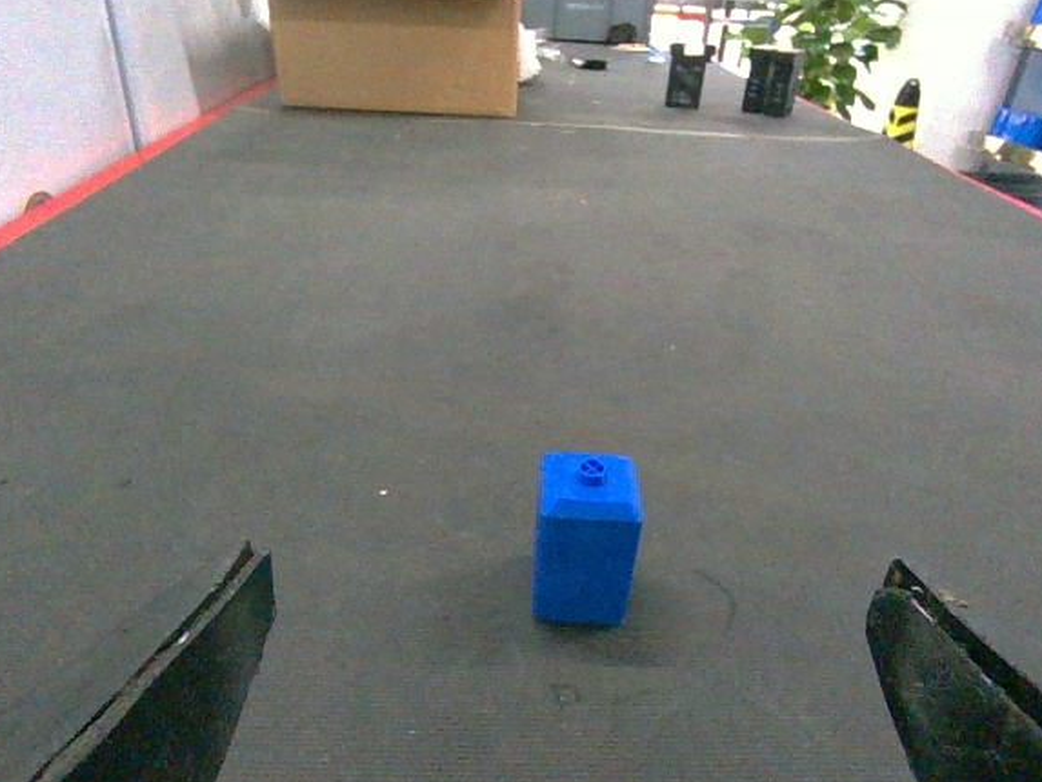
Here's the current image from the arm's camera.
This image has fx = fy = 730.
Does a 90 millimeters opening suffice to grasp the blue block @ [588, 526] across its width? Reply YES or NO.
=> YES
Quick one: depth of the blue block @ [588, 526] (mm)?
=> About 317 millimeters
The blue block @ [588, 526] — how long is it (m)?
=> About 0.083 meters
